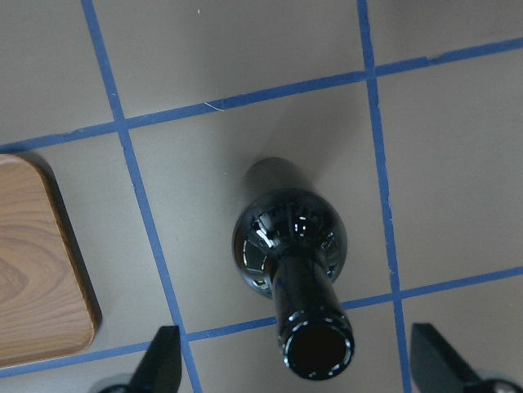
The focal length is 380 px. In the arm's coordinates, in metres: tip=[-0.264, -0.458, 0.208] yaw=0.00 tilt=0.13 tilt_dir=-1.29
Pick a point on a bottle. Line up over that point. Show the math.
Bottle: pixel (289, 237)
Going straight down, the gripper lands at: (293, 334)
Gap right in the image: about 0.005 m
Gap up in the image: about 0.022 m
Image right, in the arm's axes = (cos(yaw), sin(yaw)) = (cos(0.00), sin(0.00)) = (1.000, 0.000)
Image up, in the arm's axes = (-sin(yaw), cos(yaw)) = (0.000, 1.000)
Move = gap right * image right + gap up * image up = 0.005 * (1.000, 0.000) + 0.022 * (0.000, 1.000) = (0.005, 0.022) m
New position = tip + move = (-0.264, -0.458) + (0.005, 0.022) = (-0.259, -0.436) m
Distance to move = sqrt(0.005^2 + 0.022^2) = 0.023 m
Lined up before the move (within 0.02 m)? 0.023 >= 0.02, so no
